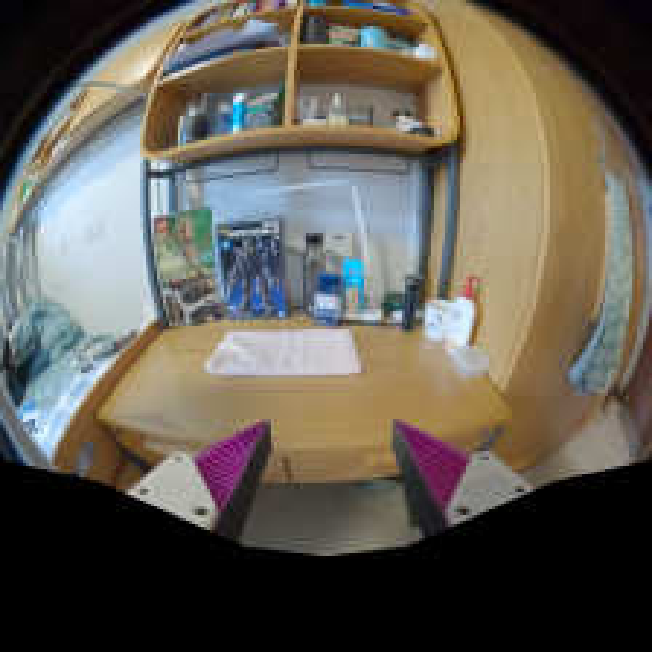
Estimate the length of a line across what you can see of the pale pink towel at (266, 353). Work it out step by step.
Real span ~ 35.1 cm
Endpoints: (213, 353), (356, 353)
Span in pixels = 356 - 213 = 143 px
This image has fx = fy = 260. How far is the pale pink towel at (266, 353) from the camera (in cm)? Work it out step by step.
Depth = focal length * real span / span in pixels = 260 * 35.1 / 143 = 63.8 cm
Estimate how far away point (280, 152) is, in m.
0.59
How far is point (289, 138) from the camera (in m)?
0.51
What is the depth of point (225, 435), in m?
0.39
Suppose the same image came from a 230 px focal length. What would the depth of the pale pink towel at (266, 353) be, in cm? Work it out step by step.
Depth = focal length * real span / span in pixels = 230 * 35.1 / 143 = 56.5 cm
